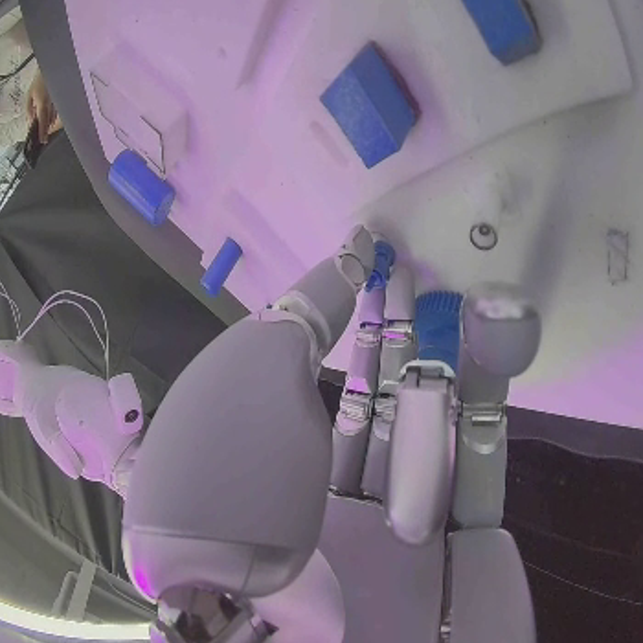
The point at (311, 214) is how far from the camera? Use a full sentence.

The picture puts the point at (311, 214) at a depth of 13 cm.

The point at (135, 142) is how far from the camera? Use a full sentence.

The picture puts the point at (135, 142) at a depth of 14 cm.

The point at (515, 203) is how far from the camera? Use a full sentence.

The picture puts the point at (515, 203) at a depth of 7 cm.

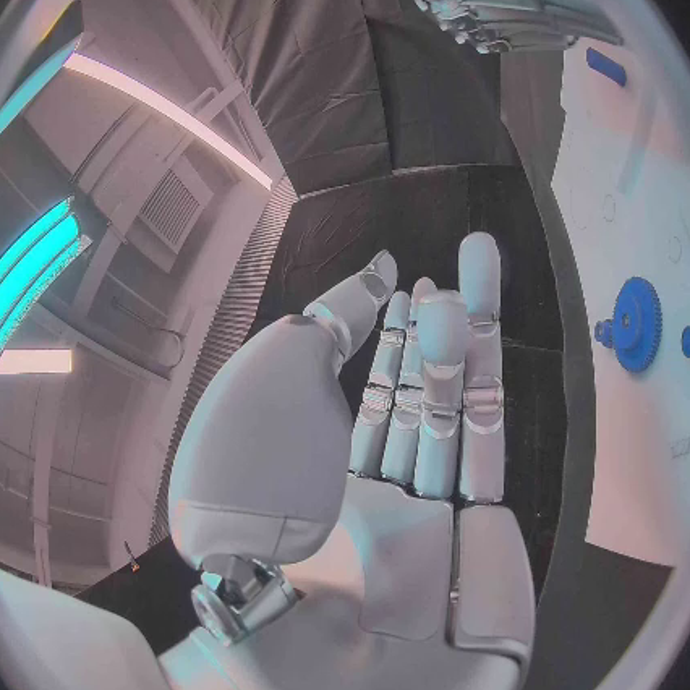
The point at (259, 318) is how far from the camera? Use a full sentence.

The picture puts the point at (259, 318) at a depth of 114 cm.

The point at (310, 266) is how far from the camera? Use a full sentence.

The picture puts the point at (310, 266) at a depth of 113 cm.

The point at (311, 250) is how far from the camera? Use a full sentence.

The picture puts the point at (311, 250) at a depth of 118 cm.

